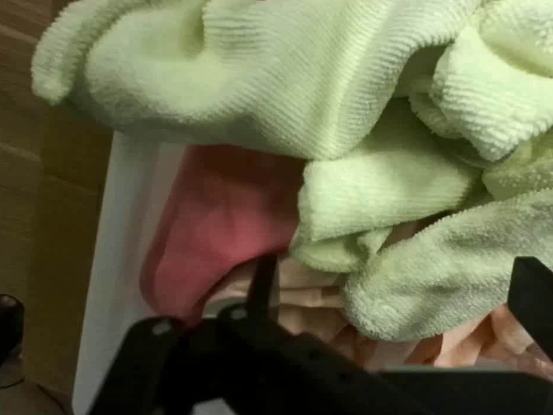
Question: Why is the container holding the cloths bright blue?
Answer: The container holding the cloths isn't blue; it's white.

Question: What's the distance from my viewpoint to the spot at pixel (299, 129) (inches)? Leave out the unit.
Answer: 6.2

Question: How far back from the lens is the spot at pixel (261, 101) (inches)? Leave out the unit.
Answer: 6.0

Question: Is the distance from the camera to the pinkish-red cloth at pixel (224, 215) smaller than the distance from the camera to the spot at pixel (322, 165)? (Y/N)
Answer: N

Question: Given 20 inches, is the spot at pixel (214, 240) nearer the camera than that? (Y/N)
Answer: Y

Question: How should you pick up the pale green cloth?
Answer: Pinch a raised fold of the green cloth and lift it slowly so you don't drag the other cloths along.

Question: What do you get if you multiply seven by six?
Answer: Seven multiplied by six is forty-two.

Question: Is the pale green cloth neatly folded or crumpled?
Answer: Crumpled

